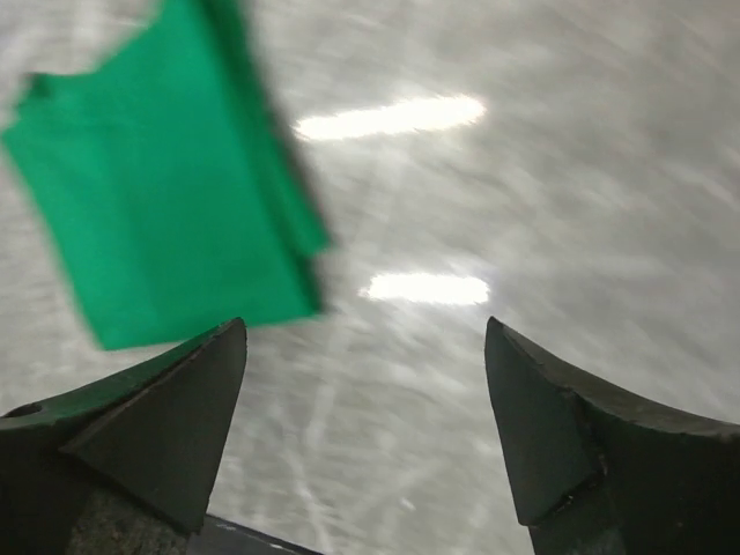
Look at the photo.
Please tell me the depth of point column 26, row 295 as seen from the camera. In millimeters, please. It's 461 mm away.
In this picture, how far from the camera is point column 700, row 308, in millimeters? It's about 210 mm away.
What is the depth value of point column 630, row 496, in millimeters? The camera is 62 mm from point column 630, row 496.
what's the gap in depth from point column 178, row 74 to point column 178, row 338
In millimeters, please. My estimate is 76 mm.
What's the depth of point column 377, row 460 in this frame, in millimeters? That's 317 mm.
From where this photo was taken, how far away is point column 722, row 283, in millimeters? That's 204 mm.
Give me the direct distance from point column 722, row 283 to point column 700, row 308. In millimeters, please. Looks like 14 mm.
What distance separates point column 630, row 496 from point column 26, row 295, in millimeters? Around 564 mm, point to point.
